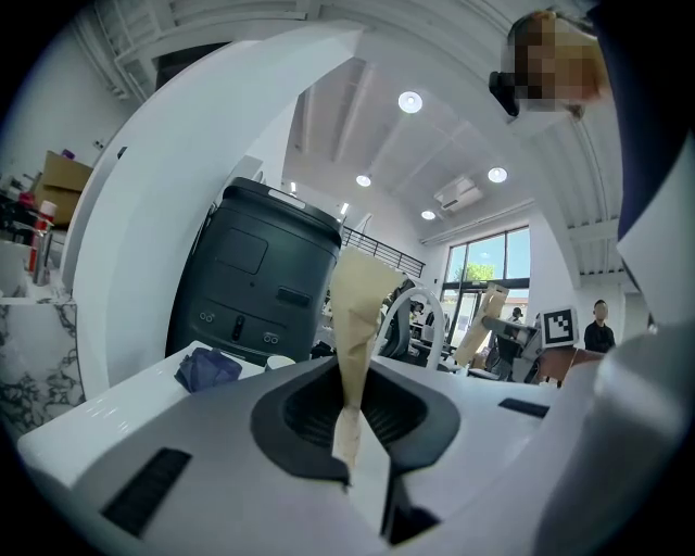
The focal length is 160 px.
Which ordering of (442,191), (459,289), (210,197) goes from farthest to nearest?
1. (459,289)
2. (442,191)
3. (210,197)

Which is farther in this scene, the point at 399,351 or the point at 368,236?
the point at 368,236

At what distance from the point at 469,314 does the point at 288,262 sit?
580.4 cm

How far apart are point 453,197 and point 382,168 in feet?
8.353

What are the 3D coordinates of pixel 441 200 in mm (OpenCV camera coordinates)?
(3132, -2625, 4795)

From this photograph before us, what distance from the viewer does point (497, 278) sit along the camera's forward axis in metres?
3.954

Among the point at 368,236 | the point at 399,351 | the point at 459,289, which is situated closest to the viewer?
the point at 399,351

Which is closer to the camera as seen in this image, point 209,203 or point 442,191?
point 209,203

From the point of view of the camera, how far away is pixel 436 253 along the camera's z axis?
6.231 m

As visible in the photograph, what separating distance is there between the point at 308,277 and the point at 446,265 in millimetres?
6623

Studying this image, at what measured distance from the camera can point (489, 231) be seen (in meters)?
4.223

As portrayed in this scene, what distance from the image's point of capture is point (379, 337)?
37.8 centimetres

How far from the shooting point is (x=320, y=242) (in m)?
0.597

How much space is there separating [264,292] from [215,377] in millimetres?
293

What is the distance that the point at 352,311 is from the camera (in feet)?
0.242

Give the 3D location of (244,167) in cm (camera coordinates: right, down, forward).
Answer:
(-110.1, -117.9, 138.4)

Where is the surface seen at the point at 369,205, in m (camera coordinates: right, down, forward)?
(0.817, -2.763, 5.924)

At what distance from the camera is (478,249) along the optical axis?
483.7cm

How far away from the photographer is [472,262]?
4925 millimetres

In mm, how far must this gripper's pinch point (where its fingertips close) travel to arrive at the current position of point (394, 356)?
1164

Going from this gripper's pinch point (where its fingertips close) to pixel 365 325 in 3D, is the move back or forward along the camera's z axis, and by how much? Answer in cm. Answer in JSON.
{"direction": "back", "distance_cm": 3.7}

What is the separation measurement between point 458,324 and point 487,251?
2621 millimetres

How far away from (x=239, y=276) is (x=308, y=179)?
242.00 inches

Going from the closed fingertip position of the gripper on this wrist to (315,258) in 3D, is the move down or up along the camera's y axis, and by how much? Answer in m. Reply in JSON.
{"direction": "up", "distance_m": 0.123}

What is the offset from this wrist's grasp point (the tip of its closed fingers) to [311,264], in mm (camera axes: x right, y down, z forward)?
(-141, -103, 468)

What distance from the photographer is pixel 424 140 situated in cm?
355.8

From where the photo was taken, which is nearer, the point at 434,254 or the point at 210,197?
the point at 210,197
